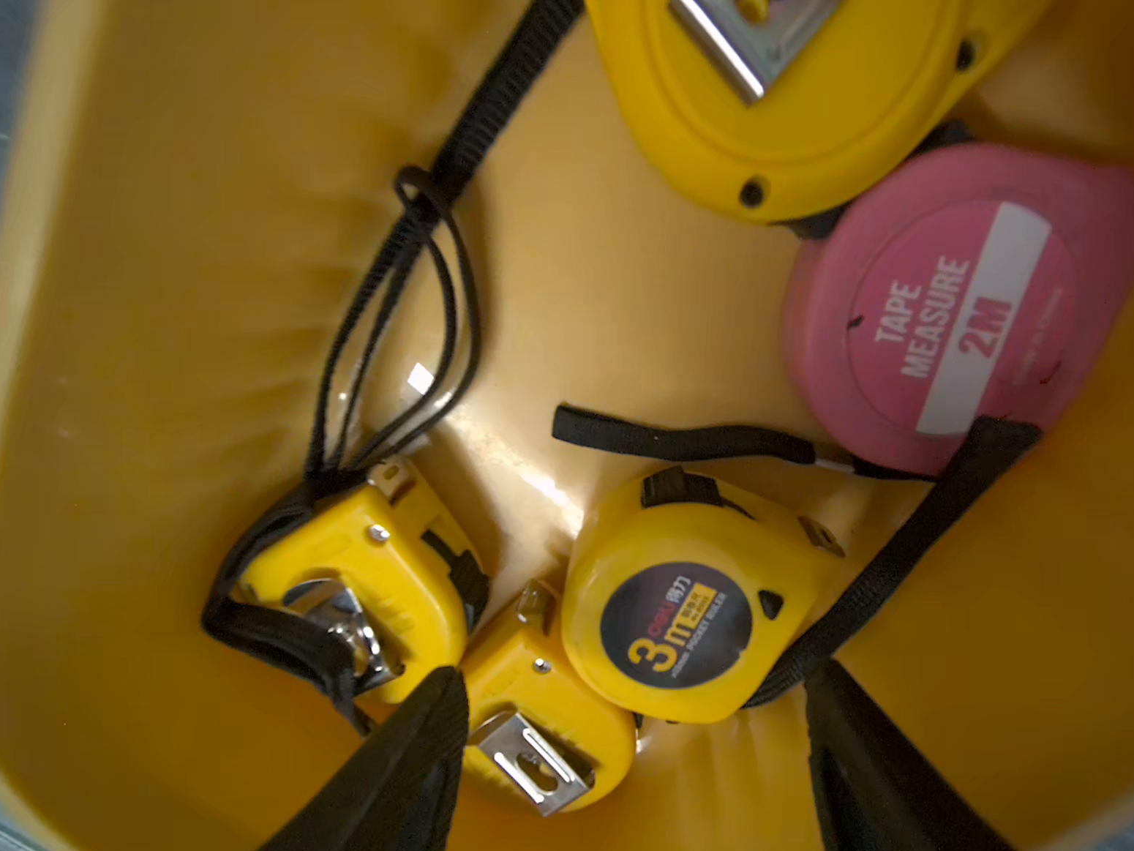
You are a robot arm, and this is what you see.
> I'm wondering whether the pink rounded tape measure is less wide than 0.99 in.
Nope.
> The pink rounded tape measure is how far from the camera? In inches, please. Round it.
4
